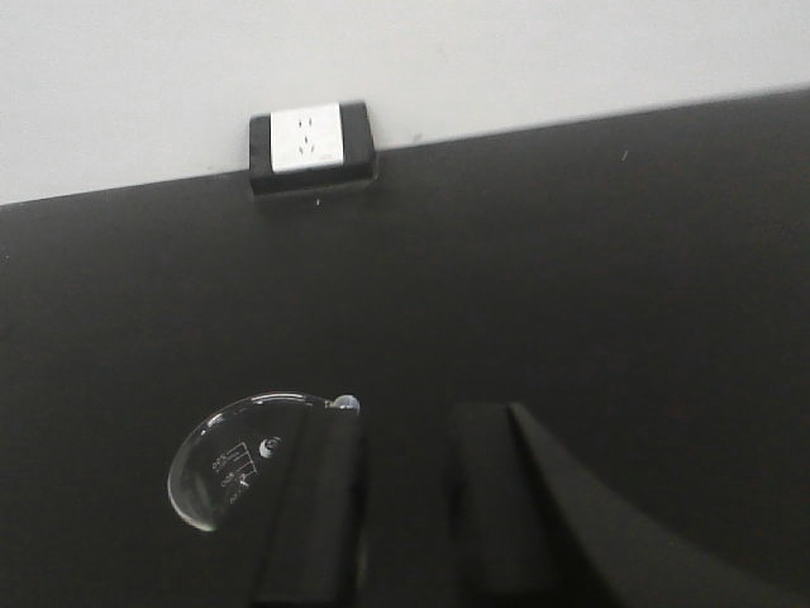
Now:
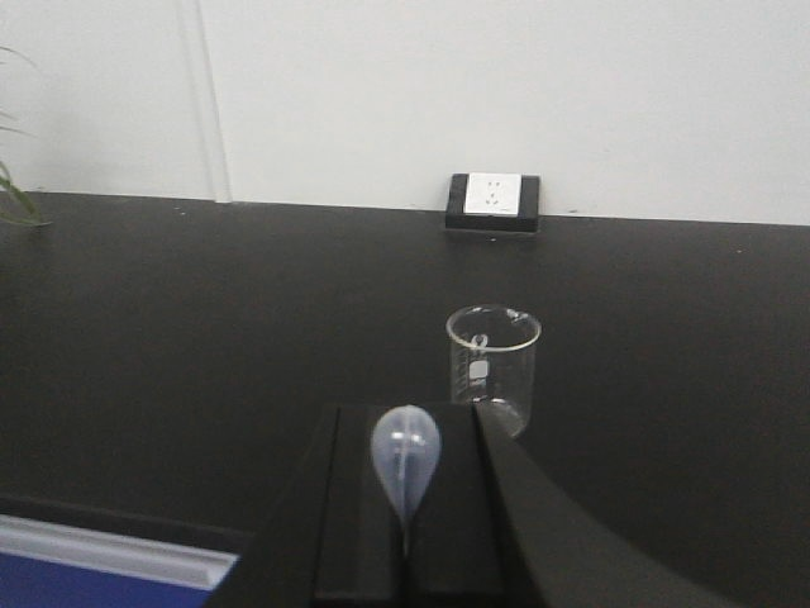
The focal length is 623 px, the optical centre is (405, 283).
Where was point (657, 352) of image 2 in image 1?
[550, 355]
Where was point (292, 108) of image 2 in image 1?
out of view
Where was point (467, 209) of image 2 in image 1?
[276, 165]
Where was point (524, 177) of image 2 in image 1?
[344, 107]
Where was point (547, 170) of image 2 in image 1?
[373, 89]
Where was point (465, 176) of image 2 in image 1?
[265, 120]
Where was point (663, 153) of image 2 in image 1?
[515, 40]
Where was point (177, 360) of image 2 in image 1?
out of view
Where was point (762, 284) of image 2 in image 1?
[667, 202]
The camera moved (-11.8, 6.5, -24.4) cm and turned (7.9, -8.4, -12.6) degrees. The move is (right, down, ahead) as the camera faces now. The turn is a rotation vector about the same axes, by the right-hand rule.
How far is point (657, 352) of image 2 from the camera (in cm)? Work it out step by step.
In image 1: (550, 355)
Lens distortion: small
Without the rotation = (550, 355) rotated by (-7.9, 8.4, 12.6) degrees = (625, 492)
Shift in y = 492 - 352 = 140 px
Pixels from centre = 492 - 283 = 209 px
Depth = (focal length × move down - pixels from centre × move ahead) / shift = (623 × 6.5 - 209 × (-24.4)) / 140 = (4049.5 - (-5099.6)) / 140 = 9149.1 / 140 = 65.4 cm
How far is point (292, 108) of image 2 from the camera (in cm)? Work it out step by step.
In image 1: out of view, so can't triangulate
Estimated depth ≈ 105.7 cm
